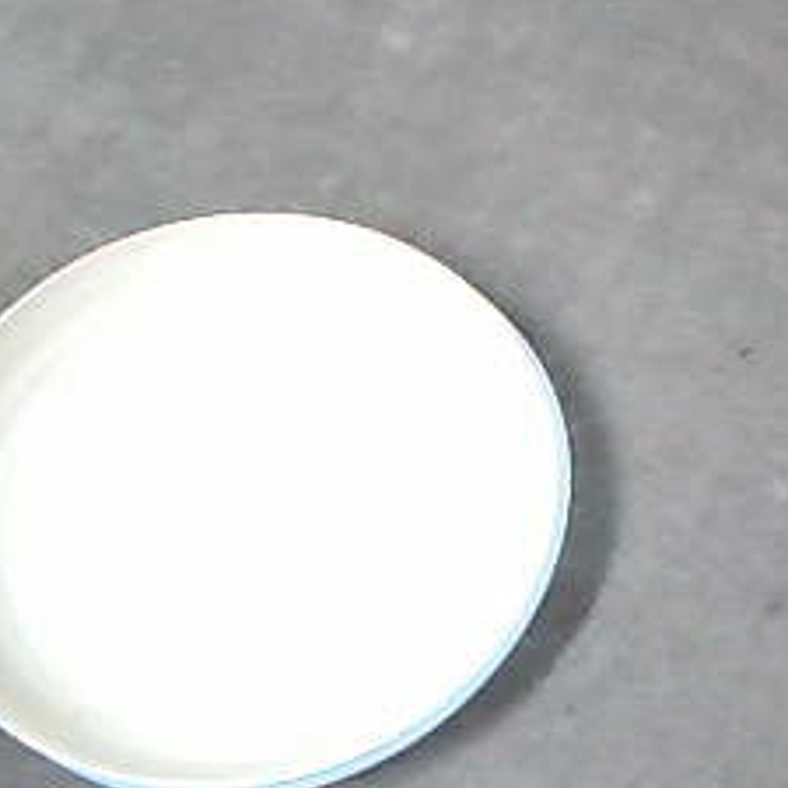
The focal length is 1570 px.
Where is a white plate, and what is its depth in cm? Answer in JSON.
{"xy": [236, 485], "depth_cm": 50.8}
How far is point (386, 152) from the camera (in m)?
0.580
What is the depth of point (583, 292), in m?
0.539
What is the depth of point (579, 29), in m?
0.593
